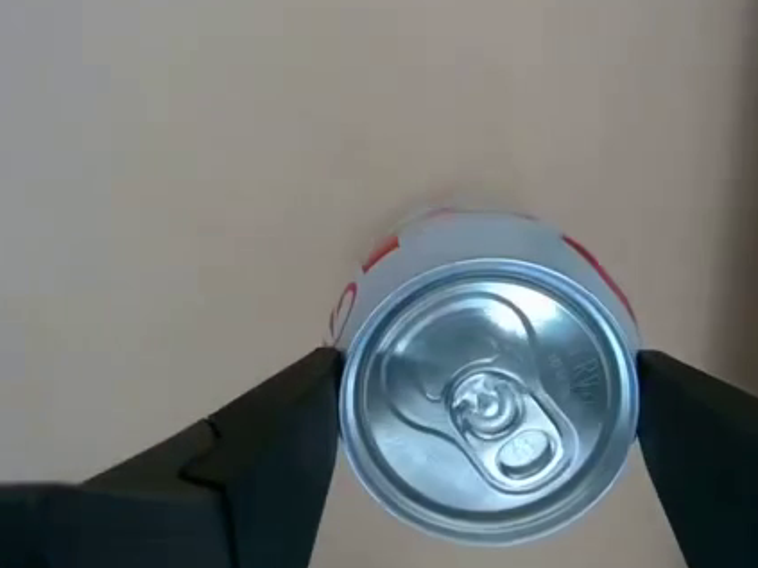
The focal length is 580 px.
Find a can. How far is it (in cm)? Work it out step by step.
Pixel: (484, 327)
Edge pixels: (478, 543), (487, 212)
Apparent span = √((487 − 478)² + (543 − 212)²) = 331 px
True span ≈ 6.1 cm
Distance = focal length × true span ÷ apparent span = 580 × 6.1 ÷ 331 = 10.7 cm
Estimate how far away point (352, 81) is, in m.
0.189
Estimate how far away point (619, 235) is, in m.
0.211
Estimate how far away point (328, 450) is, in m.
0.096
